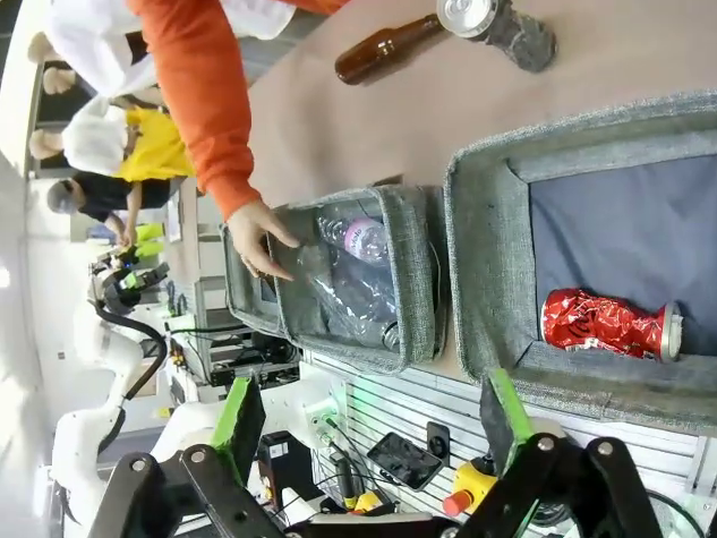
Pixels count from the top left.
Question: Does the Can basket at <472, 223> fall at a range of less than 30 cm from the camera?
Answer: No.

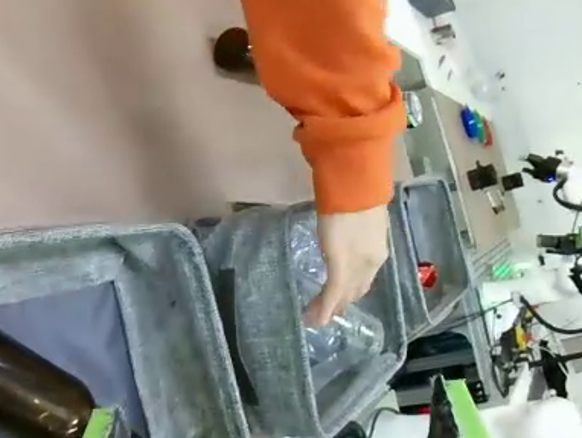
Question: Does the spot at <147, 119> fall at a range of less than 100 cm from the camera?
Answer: Yes.

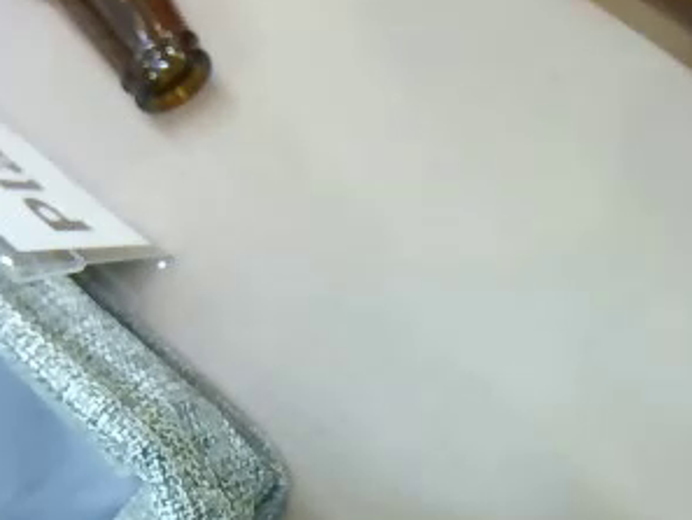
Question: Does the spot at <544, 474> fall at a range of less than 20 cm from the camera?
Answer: No.

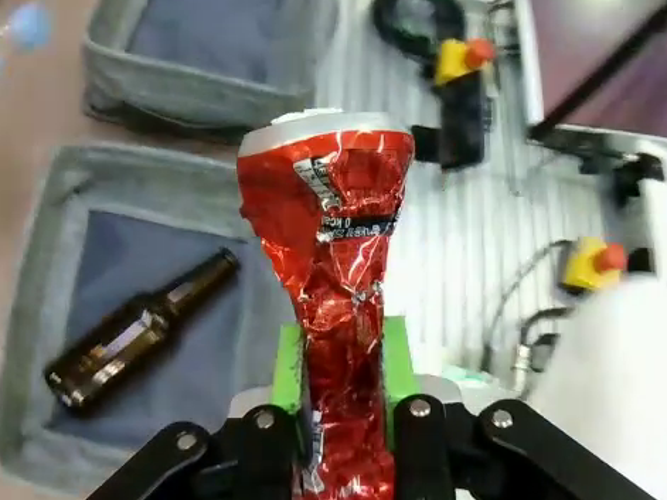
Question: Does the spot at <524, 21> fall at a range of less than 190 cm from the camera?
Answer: Yes.

